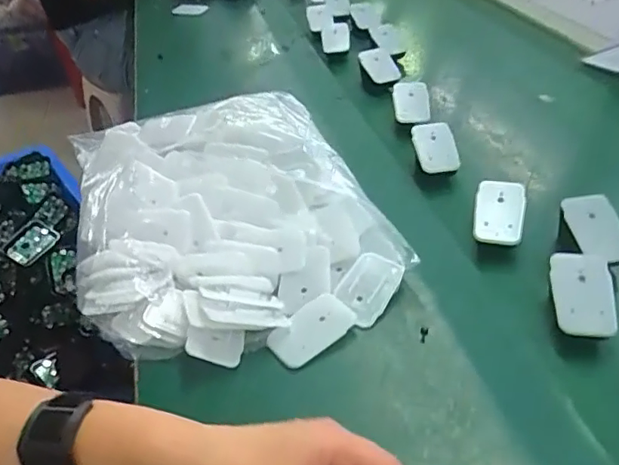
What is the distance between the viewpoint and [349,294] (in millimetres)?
469

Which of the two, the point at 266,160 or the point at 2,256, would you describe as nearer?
the point at 266,160

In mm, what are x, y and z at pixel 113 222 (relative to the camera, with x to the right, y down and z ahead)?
(-175, -9, 498)

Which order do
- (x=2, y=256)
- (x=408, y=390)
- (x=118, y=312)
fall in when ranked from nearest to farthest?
(x=408, y=390) → (x=118, y=312) → (x=2, y=256)

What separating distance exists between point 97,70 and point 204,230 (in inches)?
41.04

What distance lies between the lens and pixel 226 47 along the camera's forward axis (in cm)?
103.5

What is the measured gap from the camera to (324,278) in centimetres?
48.5

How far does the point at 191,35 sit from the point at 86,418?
0.926 meters

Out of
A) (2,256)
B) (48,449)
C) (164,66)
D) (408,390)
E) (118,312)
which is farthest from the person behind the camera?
(164,66)

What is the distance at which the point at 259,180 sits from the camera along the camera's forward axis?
528 mm

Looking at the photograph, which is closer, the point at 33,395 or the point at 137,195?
the point at 33,395

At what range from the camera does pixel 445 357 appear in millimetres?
426

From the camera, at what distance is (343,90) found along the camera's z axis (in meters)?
0.840

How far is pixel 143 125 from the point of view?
0.622 metres

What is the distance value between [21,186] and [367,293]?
602 mm

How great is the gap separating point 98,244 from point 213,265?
0.105m

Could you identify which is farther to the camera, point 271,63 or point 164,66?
point 164,66

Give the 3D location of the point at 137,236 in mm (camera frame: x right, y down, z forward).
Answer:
(-148, 4, 482)

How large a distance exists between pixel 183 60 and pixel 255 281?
2.690ft

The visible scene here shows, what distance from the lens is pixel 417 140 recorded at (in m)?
0.623

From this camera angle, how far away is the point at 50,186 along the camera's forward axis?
82.9 centimetres

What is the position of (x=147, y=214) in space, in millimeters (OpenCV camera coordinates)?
(-144, -16, 497)

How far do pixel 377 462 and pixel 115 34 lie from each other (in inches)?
46.80
